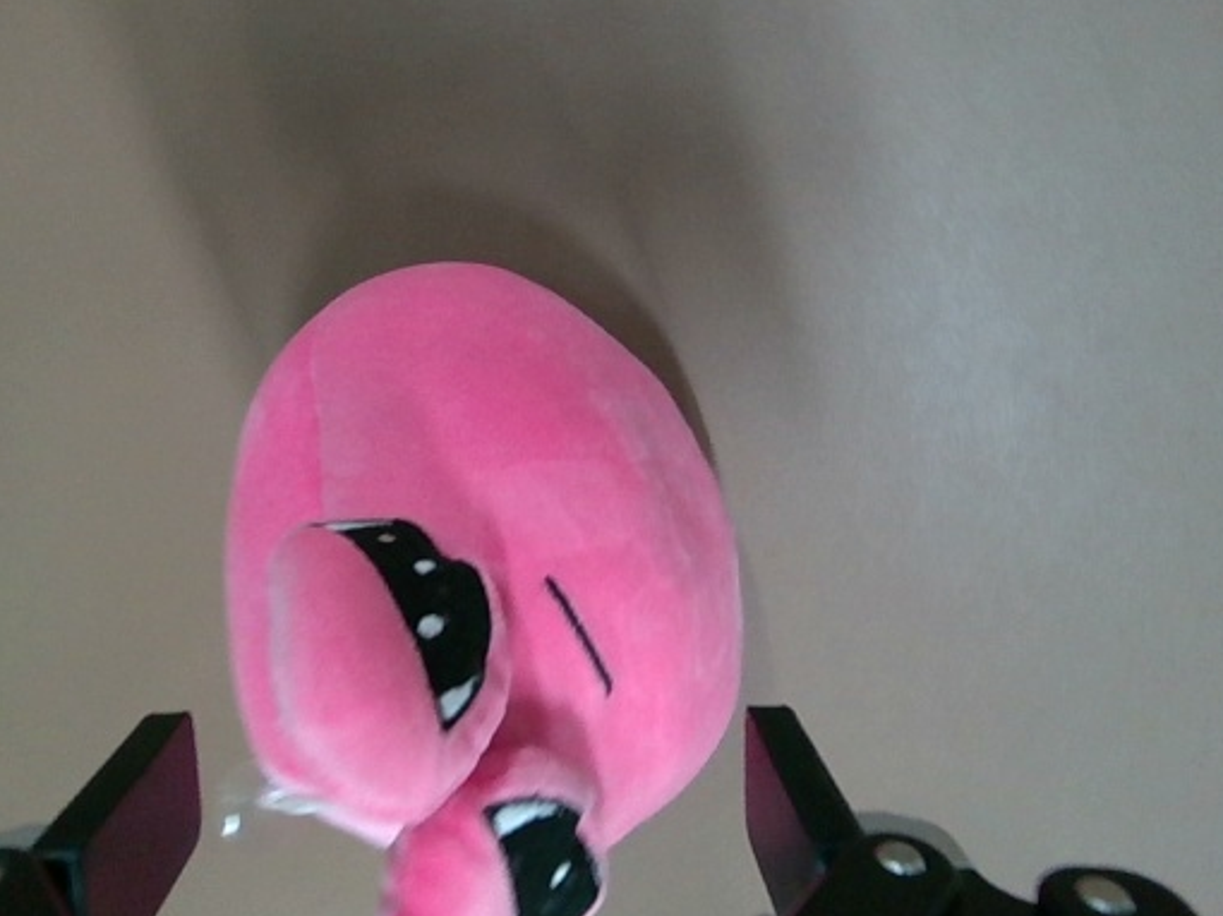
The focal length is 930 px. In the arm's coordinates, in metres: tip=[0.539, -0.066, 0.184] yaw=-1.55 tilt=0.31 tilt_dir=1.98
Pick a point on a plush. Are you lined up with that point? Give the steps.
Plush: at (488, 588)
Where the gripper would land: (555, 586)
Gap right in the picture ≈ -0.011 m
Gap up in the picture ≈ 0.007 m
Picture right, in the arm's axes = (cos(yaw), sin(yaw)) = (cos(-1.55), sin(-1.55)) = (0.021, -1.000)
Picture up, in the arm's axes = (-sin(yaw), cos(yaw)) = (1.000, 0.021)
Move = gap right × picture right + gap up × picture up = -0.011 × (0.021, -1.000) + 0.007 × (1.000, 0.021) = (0.007, 0.011) m
Target = tip + move = (0.539, -0.066) + (0.007, 0.011) = (0.546, -0.055) m
Length of the move = √(0.007² + 0.011²) = 0.013 m
Lined up (within 0.02 m)? 0.013 < 0.02, so yes
